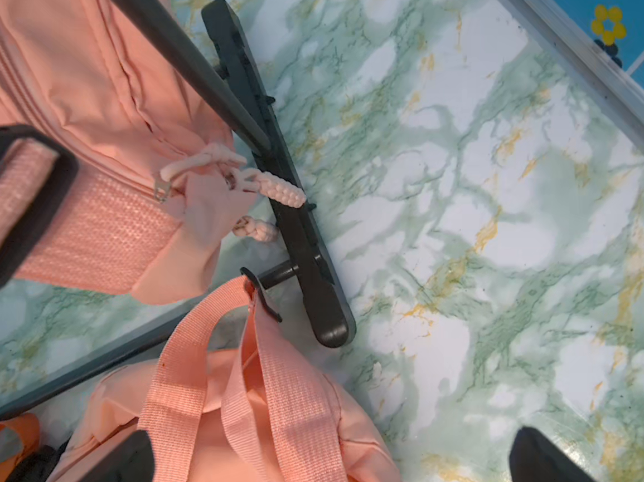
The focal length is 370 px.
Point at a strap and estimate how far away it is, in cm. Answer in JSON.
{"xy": [169, 419], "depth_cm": 25.1}
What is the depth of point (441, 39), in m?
0.32
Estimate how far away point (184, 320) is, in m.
0.27
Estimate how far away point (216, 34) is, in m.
0.34
